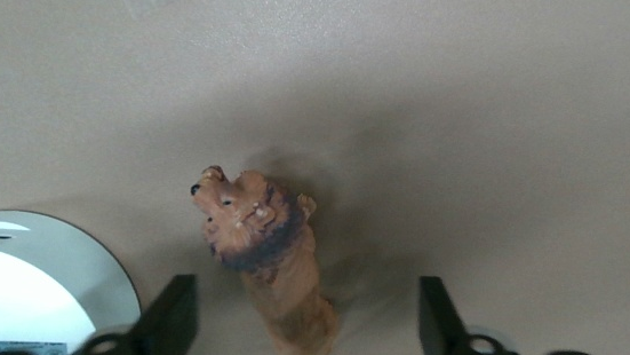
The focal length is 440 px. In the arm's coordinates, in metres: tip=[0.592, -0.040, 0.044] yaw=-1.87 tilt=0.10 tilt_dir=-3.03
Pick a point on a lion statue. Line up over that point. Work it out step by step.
Lion statue: at (268, 267)
Spot straight below the gripper: (308, 285)
Offset right in the picture ≈ -0.013 m
Offset up in the picture ≈ 0.016 m
Picture right, in the arm's axes = (cos(yaw), sin(yaw)) = (cos(-1.87), sin(-1.87)) = (-0.295, -0.956)
Picture up, in the arm's axes = (-sin(yaw), cos(yaw)) = (0.956, -0.295)
Move = offset right × picture right + offset up × picture up = -0.013 × (-0.295, -0.956) + 0.016 × (0.956, -0.295) = (0.019, 0.008) m
New position = tip + move = (0.592, -0.040) + (0.019, 0.008) = (0.611, -0.032) m
Distance to move = √(0.019² + 0.008²) = 0.021 m
Lined up to begin with (within 0.02 m)? 0.021 ≥ 0.02, so no
